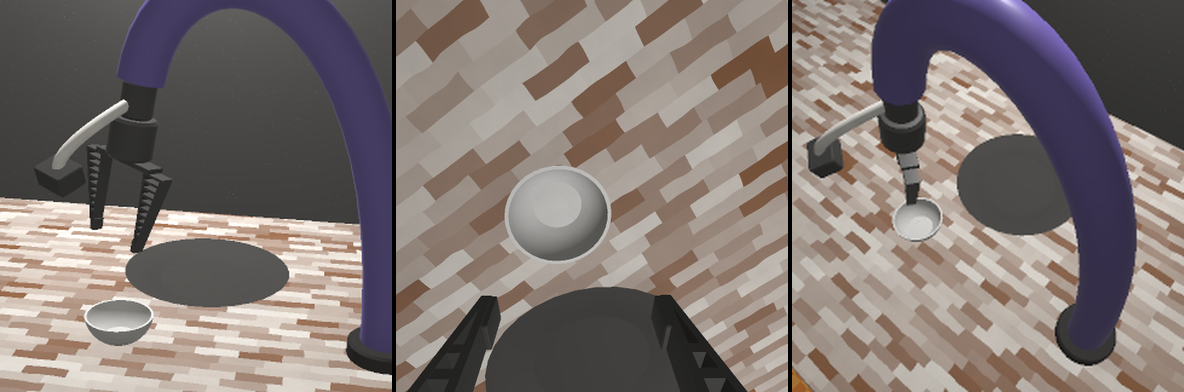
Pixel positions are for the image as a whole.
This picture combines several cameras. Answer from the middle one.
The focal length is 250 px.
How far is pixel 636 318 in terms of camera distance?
29.3 centimetres

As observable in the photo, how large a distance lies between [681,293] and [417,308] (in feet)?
0.942

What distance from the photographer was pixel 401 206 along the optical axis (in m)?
0.215

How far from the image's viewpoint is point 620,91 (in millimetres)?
218

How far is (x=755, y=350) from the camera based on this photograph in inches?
13.98

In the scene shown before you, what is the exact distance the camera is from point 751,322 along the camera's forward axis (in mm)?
336

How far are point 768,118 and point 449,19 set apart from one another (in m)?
0.284

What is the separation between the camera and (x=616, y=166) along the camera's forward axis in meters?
0.239

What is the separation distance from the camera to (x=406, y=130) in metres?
0.197

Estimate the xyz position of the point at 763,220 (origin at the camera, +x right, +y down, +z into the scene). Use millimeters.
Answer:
(183, 26, 287)

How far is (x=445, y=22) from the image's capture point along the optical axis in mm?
180

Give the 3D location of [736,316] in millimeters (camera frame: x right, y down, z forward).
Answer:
(177, 149, 328)

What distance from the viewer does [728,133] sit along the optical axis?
9.77 inches

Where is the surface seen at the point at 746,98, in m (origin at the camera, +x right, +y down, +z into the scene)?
(0.138, -0.088, 0.240)

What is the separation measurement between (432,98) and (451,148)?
41 millimetres
